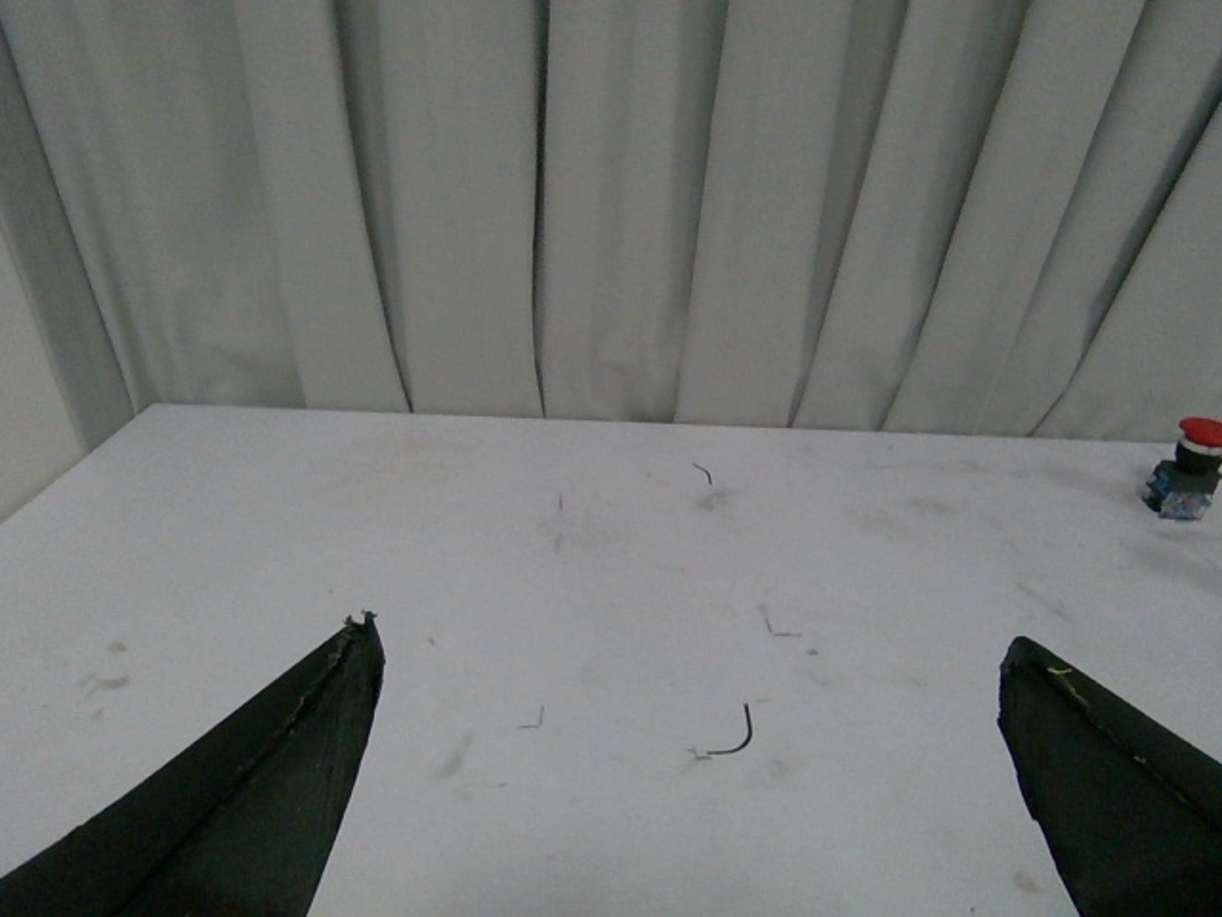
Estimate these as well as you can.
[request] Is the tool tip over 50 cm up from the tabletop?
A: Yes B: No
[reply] B: No
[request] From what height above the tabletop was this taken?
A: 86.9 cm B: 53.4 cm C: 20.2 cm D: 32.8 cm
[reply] D: 32.8 cm
